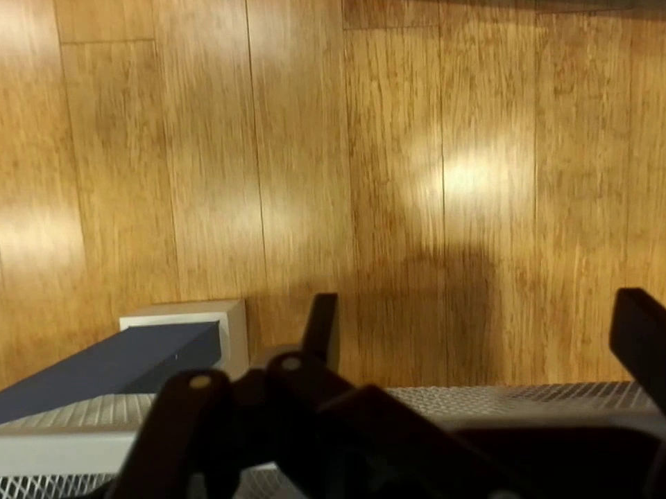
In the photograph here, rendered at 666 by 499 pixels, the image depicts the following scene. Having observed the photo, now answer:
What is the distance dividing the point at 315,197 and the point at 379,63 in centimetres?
21.5

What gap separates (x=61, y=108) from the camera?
805 millimetres

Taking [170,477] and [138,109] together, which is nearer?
[170,477]

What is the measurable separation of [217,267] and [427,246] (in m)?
0.325

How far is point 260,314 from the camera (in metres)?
0.805

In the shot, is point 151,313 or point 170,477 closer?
point 170,477

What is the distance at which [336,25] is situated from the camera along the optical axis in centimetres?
73.6

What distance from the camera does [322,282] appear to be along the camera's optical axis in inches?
30.95

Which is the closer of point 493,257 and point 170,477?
point 170,477

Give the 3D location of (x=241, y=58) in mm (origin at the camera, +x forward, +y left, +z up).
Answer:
(761, 131, 279)

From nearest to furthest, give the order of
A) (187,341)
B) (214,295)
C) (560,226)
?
1. (187,341)
2. (560,226)
3. (214,295)

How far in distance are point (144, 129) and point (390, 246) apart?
0.409m

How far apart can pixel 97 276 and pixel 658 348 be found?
838 millimetres

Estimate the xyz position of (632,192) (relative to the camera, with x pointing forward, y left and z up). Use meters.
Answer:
(0.710, -0.438, 0.084)

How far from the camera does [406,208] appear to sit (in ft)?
2.476

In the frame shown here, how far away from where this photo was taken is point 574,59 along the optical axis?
2.287ft

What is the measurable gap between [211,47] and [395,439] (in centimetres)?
77.8

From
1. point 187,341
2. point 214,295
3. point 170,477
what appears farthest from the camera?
point 214,295

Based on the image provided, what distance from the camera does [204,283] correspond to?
0.811 meters

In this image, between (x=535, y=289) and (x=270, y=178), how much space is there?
435 mm

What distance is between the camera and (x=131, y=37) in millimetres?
777

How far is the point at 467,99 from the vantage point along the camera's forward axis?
724 mm

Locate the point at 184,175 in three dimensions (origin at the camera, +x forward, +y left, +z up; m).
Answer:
(0.794, 0.222, 0.112)
